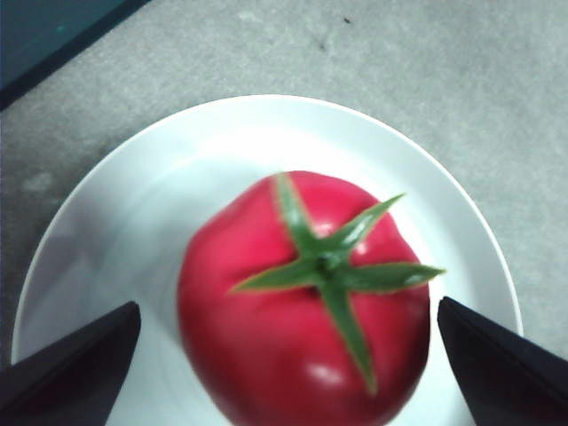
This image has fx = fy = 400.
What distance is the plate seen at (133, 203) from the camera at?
163 millimeters.

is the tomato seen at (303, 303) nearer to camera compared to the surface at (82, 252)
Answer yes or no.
Yes.

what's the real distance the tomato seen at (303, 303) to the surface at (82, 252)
96 millimeters.

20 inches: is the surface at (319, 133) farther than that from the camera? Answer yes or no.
No.

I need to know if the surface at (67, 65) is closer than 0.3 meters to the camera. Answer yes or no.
Yes.

